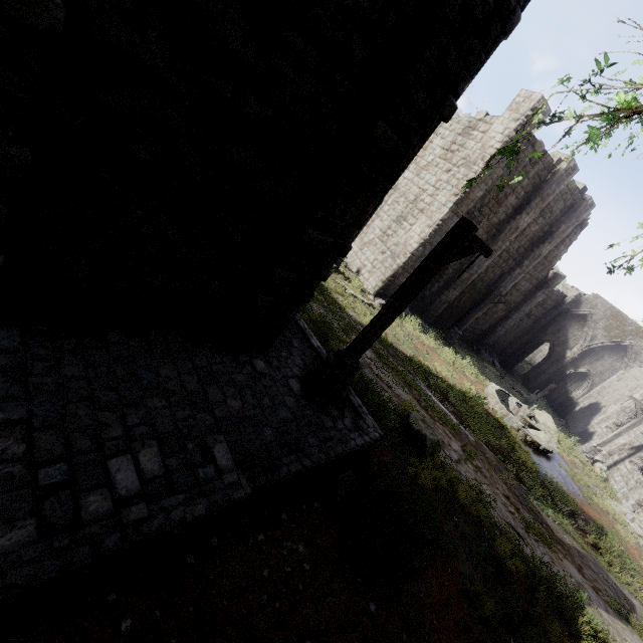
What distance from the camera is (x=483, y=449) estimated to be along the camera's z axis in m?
12.0

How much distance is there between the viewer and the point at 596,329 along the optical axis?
93.1 ft

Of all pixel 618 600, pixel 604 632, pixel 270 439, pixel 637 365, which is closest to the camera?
pixel 270 439

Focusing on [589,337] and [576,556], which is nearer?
[576,556]

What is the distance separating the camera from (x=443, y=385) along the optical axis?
14.7m

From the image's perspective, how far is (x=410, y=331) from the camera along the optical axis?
18.3 meters

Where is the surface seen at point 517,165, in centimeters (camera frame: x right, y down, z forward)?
(1052, -837, 1722)

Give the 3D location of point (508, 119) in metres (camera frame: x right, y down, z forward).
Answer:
(9.09, -9.82, 15.60)

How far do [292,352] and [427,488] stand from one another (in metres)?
5.06

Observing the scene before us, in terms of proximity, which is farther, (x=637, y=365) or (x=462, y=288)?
(x=637, y=365)

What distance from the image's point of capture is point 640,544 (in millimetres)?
13938

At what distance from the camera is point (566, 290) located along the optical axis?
28734mm

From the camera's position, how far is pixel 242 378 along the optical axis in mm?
6535

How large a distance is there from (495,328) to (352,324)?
19.4m

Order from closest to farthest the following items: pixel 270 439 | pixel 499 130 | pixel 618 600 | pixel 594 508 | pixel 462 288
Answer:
pixel 270 439 → pixel 618 600 → pixel 594 508 → pixel 499 130 → pixel 462 288

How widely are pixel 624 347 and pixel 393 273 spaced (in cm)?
2444

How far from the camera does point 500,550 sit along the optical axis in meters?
8.10

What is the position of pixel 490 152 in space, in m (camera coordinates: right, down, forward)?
(8.41, -8.41, 15.97)

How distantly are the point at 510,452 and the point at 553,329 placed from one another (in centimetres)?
2184

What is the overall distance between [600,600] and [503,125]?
61.3 feet

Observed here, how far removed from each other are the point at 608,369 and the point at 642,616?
83.9 ft

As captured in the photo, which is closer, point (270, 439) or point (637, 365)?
point (270, 439)

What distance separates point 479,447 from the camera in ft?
39.2
